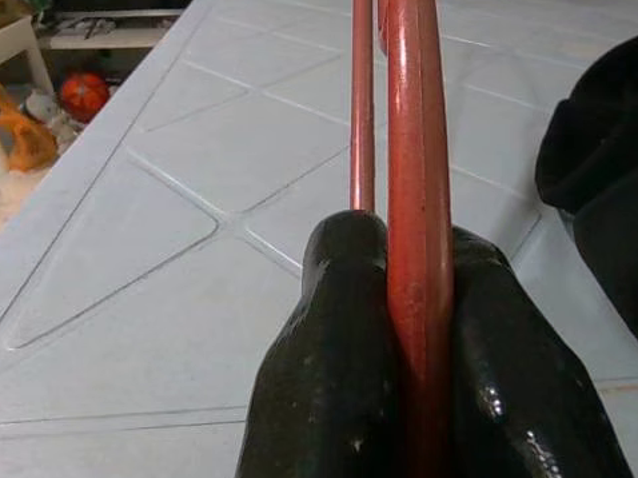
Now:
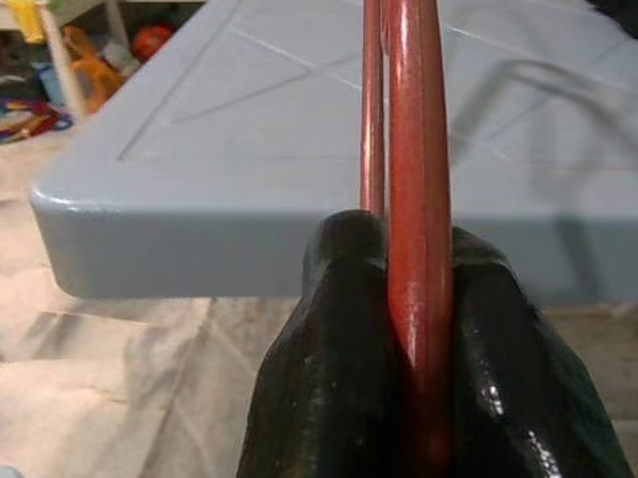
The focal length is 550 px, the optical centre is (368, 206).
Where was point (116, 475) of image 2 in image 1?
out of view
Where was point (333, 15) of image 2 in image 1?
[245, 130]
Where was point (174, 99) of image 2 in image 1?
[4, 314]
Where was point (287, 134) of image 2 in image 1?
[155, 383]
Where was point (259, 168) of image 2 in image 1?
out of view
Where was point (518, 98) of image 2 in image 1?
hidden
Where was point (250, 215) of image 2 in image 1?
out of view
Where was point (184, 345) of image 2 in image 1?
hidden
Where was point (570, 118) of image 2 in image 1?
hidden
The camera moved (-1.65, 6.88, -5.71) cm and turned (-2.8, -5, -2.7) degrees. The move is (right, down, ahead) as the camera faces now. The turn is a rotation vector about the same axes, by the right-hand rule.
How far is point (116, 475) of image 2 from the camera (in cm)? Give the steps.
Match in image 1: out of view, so can't triangulate
Depth ~ 89.6 cm
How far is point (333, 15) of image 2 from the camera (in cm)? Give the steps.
Match in image 1: (245, 130)
Lens distortion: small
With the camera's turn undone = (245, 130) rotated by (2.8, 5, 2.7) degrees = (298, 99)
Disparity in y = 99 - 15 = 84 px
Pixels from centre = 99 - 206 = -107 px
Depth = (focal length * move down - pixels from centre * move ahead) / disparity = (550 * 6.88 - (-107) * (-5.71)) / 84 = (3784 - 610.97) / 84 = 3173.03 / 84 = 37.8 cm
